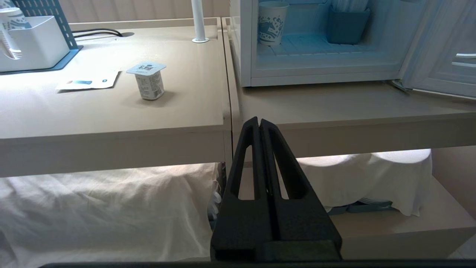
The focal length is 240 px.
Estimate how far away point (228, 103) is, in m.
0.453
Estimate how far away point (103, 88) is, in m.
0.565
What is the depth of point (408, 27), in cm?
49.6
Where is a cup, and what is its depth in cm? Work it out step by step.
Location: (147, 80)
Edges: (145, 61), (145, 99)
Size in the image = 99 - 61 = 38 px
Actual size ≈ 7.9 cm
Depth = focal length · actual size / size in the image = 240 · 7.9 / 38 = 49.9 cm
